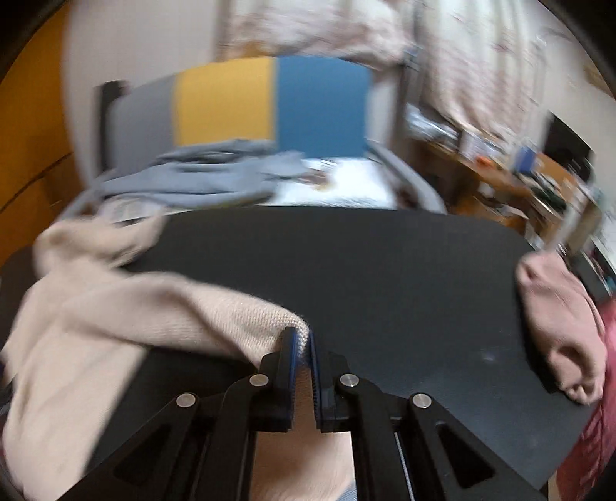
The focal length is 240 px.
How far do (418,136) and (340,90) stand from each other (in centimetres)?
49.8

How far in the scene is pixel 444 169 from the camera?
3.311ft

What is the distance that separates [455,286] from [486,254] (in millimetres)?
139

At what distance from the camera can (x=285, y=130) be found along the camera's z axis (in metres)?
0.771

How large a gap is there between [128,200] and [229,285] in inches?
25.67

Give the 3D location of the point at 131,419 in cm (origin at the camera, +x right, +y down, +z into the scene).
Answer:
(-14.1, 12.3, 12.5)

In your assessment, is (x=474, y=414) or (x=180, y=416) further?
(x=474, y=414)

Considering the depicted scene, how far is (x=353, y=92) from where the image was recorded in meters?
0.711

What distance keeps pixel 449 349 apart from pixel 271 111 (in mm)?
885

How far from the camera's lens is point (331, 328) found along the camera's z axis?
9.30 inches

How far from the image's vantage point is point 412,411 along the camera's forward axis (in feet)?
0.203

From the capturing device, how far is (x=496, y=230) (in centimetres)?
39.7

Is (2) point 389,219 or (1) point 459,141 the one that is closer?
(2) point 389,219

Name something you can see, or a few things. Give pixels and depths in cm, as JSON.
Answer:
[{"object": "desk", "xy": [385, 269], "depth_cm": 29.9}]

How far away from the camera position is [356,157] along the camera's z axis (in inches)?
31.71

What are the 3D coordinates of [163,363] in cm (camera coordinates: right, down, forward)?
(-12.7, 8.6, 17.6)

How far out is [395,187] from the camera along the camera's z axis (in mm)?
669

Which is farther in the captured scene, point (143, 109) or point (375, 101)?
point (375, 101)
